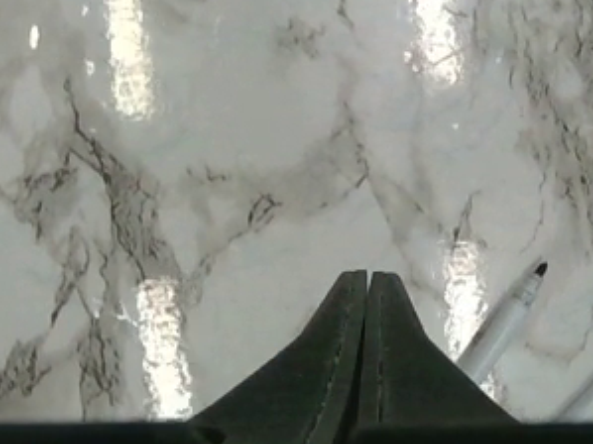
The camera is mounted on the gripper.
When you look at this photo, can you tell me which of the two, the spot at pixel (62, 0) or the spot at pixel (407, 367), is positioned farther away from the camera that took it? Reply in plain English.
The spot at pixel (62, 0).
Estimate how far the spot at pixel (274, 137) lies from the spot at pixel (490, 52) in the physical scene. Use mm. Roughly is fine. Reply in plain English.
Just about 82 millimetres.
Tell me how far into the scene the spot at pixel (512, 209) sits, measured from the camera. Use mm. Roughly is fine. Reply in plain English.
Maybe 270 millimetres.
